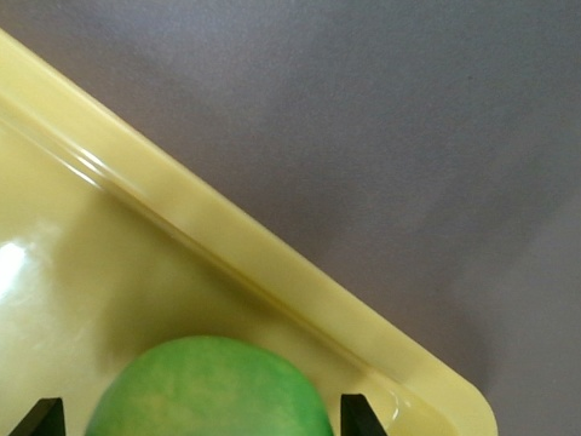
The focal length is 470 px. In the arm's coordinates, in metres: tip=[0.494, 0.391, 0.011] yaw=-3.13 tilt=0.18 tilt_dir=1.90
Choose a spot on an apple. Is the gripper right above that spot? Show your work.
Apple: at (207, 434)
Where the gripper would land: (203, 389)
Offset right in the image ≈ 0.001 m
Offset up in the image ≈ 0.024 m, ignoring height (the point only appears below the landing spot because of the viewpoint)
Image right, in the arm's axes = (cos(yaw), sin(yaw)) = (cos(-3.13), sin(-3.13)) = (-1.000, -0.012)
Image up, in the arm's axes = (-sin(yaw), cos(yaw)) = (0.012, -1.000)
Move = offset right · image right + offset up · image up = 0.001 · (-1.000, -0.012) + 0.024 · (0.012, -1.000) = (-0.001, -0.024) m
New position = tip + move = (0.494, 0.391) + (-0.001, -0.024) = (0.493, 0.367) m
Distance to move = √((-0.001)² + (-0.024)²) = 0.024 m
Lined up (within 0.02 m)? 0.024 ≥ 0.02, so no
